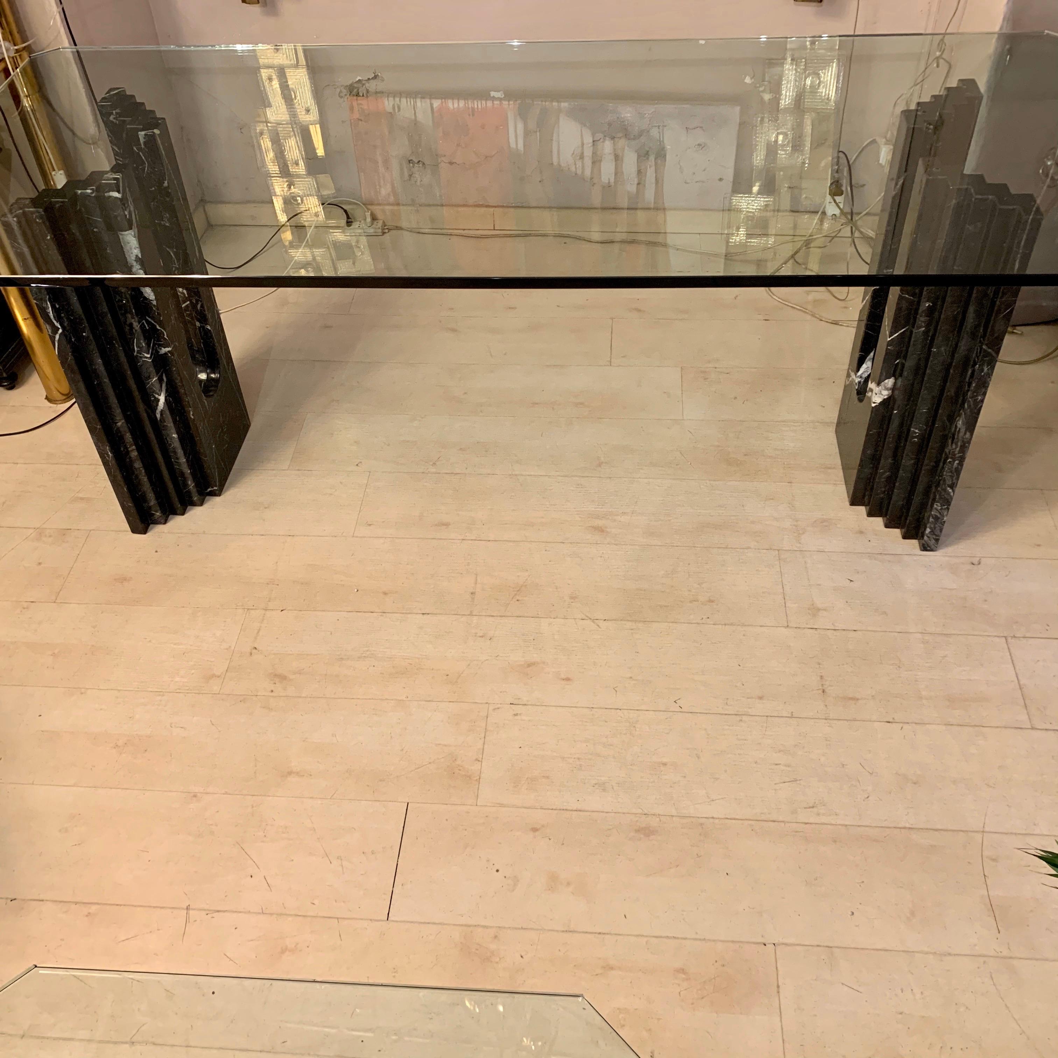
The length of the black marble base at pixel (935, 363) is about 0.66 m.
